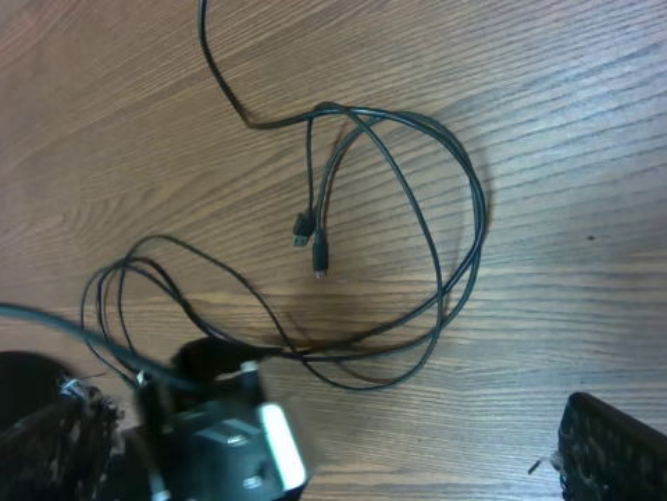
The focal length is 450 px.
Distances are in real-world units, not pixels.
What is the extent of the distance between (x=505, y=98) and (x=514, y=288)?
0.128 metres

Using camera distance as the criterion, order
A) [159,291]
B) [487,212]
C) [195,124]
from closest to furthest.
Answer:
[487,212] < [195,124] < [159,291]

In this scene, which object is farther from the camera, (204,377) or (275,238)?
(275,238)

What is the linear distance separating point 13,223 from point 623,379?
75.4 cm

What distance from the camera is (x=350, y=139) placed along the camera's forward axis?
0.357m

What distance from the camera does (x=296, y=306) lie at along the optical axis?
41.0cm

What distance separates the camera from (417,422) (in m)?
0.364

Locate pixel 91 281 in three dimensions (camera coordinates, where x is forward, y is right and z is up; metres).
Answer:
(0.573, -0.305, -0.039)

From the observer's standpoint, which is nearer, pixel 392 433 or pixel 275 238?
pixel 392 433

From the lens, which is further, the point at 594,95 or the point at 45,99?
the point at 45,99

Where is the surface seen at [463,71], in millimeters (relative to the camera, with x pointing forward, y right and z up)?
(305, 89, 122)

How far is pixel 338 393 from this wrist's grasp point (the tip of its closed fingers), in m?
0.319

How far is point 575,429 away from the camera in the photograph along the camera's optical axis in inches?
3.54

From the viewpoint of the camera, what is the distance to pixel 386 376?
0.372m

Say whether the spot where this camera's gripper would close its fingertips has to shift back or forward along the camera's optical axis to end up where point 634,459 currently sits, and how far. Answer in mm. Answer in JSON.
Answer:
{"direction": "back", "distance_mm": 23}

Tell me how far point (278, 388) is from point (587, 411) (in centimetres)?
37.9

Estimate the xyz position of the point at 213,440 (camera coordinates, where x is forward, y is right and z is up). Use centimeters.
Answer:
(22.8, -6.0, -9.5)

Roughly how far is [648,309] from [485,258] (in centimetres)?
10.2

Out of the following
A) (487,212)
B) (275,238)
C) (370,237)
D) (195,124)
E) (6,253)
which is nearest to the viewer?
(487,212)

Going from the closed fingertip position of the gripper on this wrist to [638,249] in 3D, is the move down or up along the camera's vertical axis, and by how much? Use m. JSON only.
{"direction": "up", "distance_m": 0.035}

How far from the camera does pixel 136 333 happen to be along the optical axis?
539 millimetres

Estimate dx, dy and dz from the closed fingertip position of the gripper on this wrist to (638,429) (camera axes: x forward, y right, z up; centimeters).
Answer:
(-2.1, 4.9, 0.4)

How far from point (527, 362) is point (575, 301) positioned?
5.5 cm

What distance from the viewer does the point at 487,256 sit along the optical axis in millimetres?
316

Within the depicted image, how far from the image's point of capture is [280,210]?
15.87 inches

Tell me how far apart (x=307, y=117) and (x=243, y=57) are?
8.8 centimetres

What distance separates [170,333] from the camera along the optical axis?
507 mm
